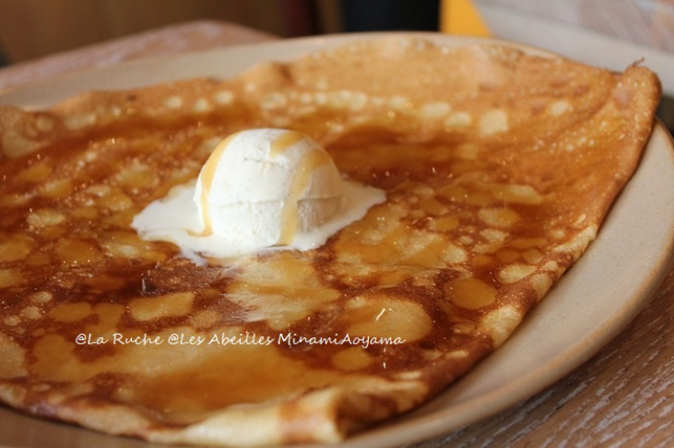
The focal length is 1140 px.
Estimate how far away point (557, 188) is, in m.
0.35
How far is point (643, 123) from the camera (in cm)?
34.8
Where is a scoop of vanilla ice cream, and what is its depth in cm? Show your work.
Pixel: (267, 187)
Edge pixels: (194, 198), (339, 176)
Apparent size = √((339 - 194)² + (198 - 176)²) = 147 px
Physical size ≈ 4.5 cm
Distance = focal length · physical size / apparent size = 1140 · 4.5 / 147 = 34.9 cm
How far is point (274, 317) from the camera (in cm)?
30.2
